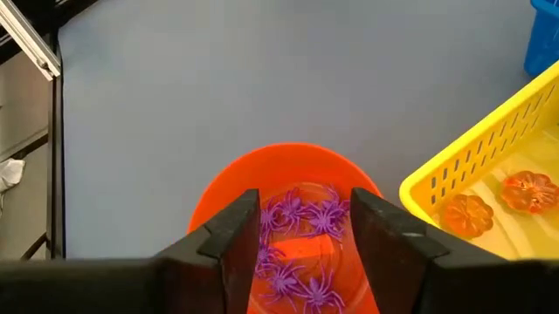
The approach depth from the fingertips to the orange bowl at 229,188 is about 7.1 cm.
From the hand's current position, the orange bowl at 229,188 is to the left.
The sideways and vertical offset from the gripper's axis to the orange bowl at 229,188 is 4.2 cm to the left and 2.8 cm down.
